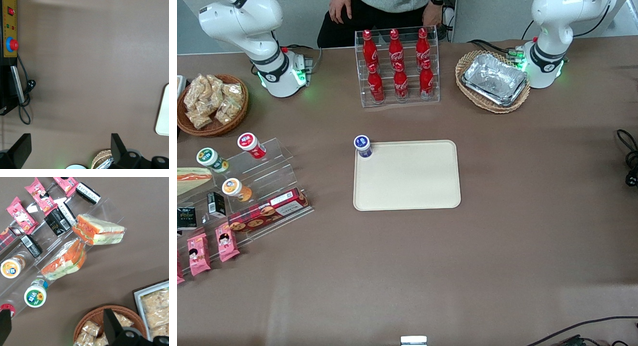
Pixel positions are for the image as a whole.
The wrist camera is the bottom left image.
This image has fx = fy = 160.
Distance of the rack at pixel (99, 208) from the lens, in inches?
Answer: Approx. 23.5 inches
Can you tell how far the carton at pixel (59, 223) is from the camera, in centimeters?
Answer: Approx. 44.6 centimeters
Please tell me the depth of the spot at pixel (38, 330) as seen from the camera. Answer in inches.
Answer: Approx. 25.9 inches
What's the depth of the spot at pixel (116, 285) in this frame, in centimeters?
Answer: Approx. 66.4 centimeters
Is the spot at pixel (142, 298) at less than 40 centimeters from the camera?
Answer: No
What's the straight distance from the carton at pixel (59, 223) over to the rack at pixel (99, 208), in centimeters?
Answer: Approx. 21.8 centimeters
